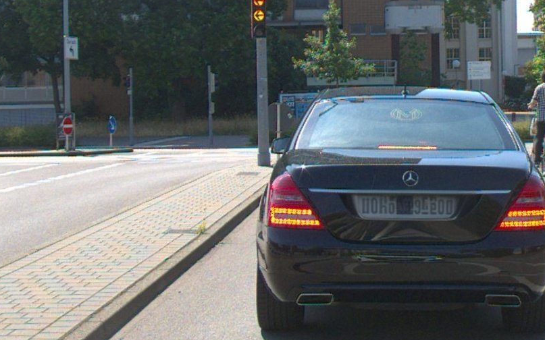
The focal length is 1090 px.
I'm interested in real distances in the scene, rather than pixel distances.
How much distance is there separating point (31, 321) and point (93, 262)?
94.2 inches

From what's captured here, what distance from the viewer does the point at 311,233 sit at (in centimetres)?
602

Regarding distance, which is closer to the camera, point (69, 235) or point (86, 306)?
point (86, 306)

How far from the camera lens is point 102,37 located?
57558mm

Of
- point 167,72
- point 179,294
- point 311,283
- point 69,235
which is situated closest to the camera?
point 311,283

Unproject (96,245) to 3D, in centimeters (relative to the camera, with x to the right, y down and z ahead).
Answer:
(-158, 65, 1025)

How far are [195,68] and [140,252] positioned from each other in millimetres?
50210

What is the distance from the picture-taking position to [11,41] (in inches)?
2378

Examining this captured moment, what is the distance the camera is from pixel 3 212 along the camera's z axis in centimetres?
1517

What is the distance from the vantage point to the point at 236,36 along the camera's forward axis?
196ft

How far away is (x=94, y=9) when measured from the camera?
57.1m

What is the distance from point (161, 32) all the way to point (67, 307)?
5288cm

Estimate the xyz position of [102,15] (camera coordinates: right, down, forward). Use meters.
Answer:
(-8.76, -7.68, 57.85)

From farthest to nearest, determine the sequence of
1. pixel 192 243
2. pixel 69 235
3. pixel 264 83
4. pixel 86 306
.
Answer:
pixel 264 83 → pixel 69 235 → pixel 192 243 → pixel 86 306

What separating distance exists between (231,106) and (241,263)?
6008cm

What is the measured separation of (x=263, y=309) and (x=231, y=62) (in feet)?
174

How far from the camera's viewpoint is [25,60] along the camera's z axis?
62951mm

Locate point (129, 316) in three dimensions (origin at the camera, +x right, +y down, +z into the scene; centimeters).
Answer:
(-91, 90, 731)

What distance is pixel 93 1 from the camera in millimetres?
57673

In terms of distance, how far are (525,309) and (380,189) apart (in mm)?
1195

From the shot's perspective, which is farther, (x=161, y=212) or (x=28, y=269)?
(x=161, y=212)

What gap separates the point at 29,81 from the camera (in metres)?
75.8

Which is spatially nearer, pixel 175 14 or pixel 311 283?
pixel 311 283
